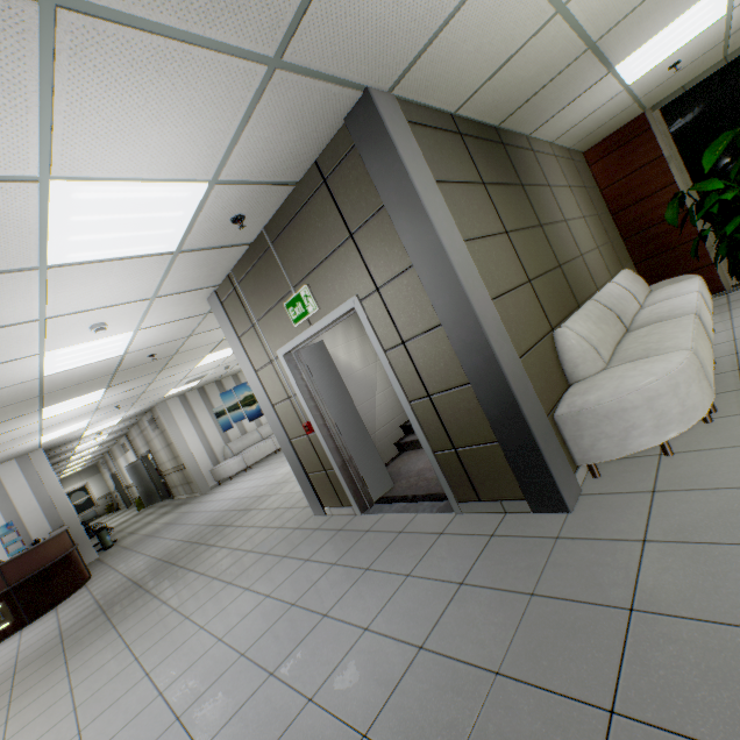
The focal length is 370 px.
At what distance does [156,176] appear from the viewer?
7.95 ft

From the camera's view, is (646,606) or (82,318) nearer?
(646,606)

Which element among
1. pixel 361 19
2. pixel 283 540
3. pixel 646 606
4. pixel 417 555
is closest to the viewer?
pixel 646 606

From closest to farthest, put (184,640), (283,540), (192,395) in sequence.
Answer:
(184,640) → (283,540) → (192,395)

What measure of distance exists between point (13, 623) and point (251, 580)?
592 cm

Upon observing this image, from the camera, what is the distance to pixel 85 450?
15096 millimetres

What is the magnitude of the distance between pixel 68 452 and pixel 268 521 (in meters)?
11.4

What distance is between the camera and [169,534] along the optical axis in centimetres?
852

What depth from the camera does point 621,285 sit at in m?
5.10

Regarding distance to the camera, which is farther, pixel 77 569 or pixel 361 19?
pixel 77 569

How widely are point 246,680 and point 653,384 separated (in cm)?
353

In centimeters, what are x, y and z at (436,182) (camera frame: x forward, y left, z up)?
(285, -51, 144)

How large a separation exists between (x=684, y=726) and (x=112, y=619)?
20.3 feet

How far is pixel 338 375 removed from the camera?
4.71 meters

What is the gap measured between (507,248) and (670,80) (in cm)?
475

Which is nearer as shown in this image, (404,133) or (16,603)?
(404,133)

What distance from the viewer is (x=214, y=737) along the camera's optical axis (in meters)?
2.21

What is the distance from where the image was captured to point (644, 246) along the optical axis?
6.78m

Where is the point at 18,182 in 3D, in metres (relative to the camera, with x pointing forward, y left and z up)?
(1.99, 1.88, 1.00)

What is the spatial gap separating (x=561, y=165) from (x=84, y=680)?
8.58 meters

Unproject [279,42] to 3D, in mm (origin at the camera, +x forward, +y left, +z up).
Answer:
(1927, 467, 1693)

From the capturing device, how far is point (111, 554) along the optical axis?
9.57m

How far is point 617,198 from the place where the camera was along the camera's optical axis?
6.80m
